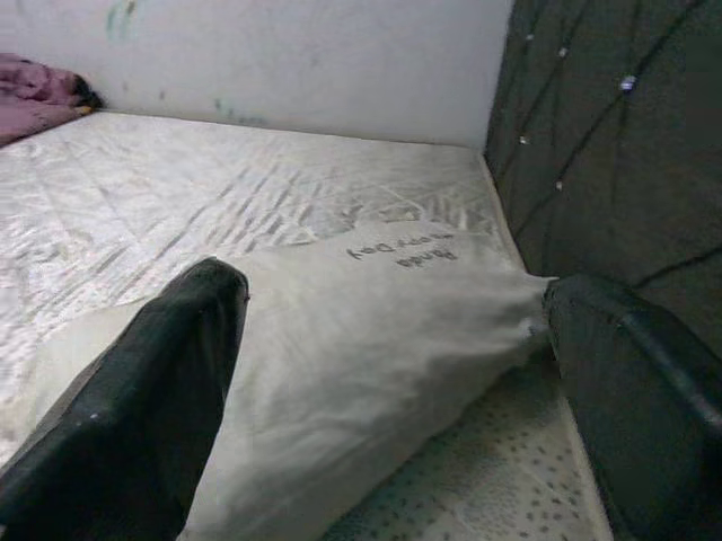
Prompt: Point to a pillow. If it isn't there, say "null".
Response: 373,326

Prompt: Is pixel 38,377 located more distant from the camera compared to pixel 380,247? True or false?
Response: False.

